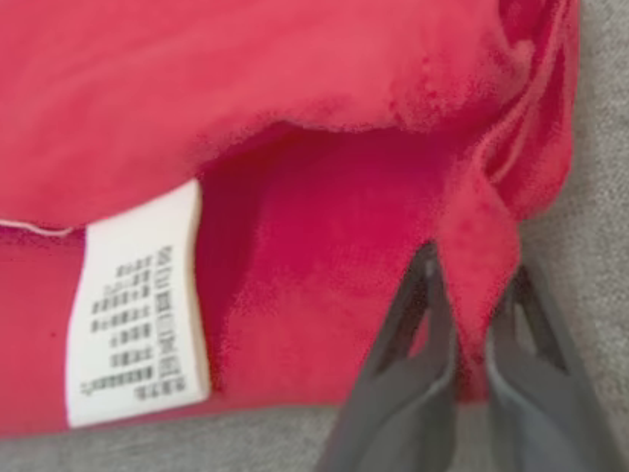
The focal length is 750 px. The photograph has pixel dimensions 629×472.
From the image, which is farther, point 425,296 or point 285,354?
point 285,354

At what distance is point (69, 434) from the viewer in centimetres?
14.1

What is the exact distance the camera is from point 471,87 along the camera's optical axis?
0.108 m

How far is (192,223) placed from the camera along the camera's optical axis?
0.128 metres

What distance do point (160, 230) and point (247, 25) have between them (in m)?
0.041

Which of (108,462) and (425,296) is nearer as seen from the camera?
(425,296)

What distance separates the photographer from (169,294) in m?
0.121

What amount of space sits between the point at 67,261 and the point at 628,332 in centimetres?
10.0

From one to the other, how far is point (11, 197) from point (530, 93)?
0.096 m

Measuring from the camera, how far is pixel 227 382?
0.416 feet

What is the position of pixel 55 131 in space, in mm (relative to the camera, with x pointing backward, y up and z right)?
(-150, 19, -45)

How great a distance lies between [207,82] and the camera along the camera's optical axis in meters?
0.136

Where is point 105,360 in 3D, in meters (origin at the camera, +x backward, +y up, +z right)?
(-0.125, -0.019, -0.031)

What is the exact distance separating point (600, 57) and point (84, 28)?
0.123 meters

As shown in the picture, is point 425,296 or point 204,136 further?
point 204,136

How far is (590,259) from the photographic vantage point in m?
0.108

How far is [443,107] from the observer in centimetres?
11.0

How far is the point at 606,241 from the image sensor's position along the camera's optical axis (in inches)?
4.26

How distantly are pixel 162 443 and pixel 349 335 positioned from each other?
36 millimetres

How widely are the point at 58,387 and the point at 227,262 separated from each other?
34 millimetres

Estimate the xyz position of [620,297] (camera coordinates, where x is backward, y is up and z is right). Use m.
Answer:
(-0.103, -0.009, 0.044)
